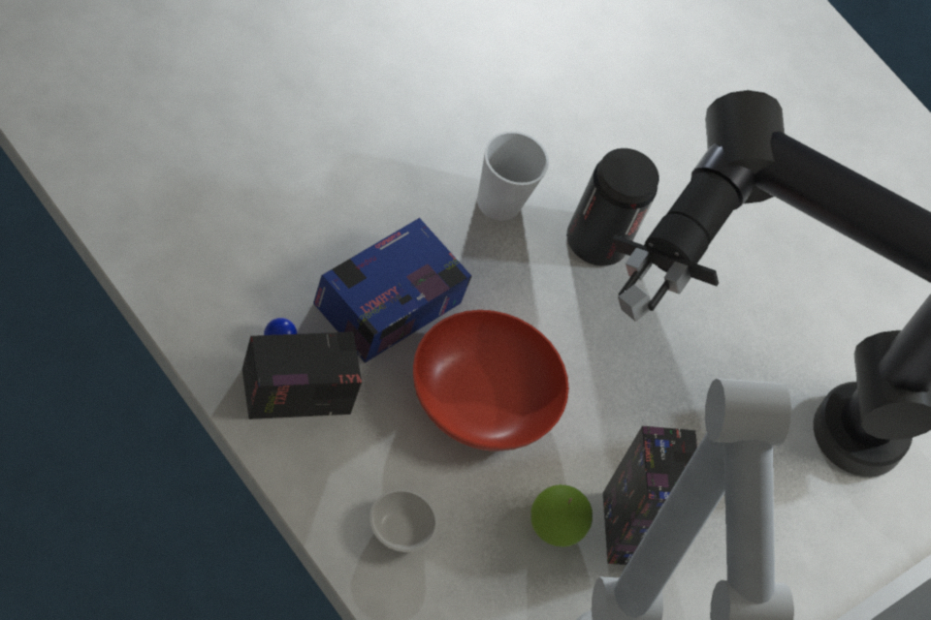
From the look of it, the bowl at (490, 380) is 2.60 m from the camera.
The scene depth at the cup at (510, 173) is 2.74 m.
The point at (795, 126) appears at a camera distance of 2.92 m.
As the crow flies, the point at (726, 193) to the box at (392, 289) is 0.41 m.
In this image, the depth of the cube at (634, 302) is roughly 2.41 m.
In camera coordinates, the box at (392, 289) has a depth of 2.57 m.
The camera sees the point at (726, 193) at a depth of 2.47 m.
The distance from the camera to the point at (482, 170) is 2.69 m.
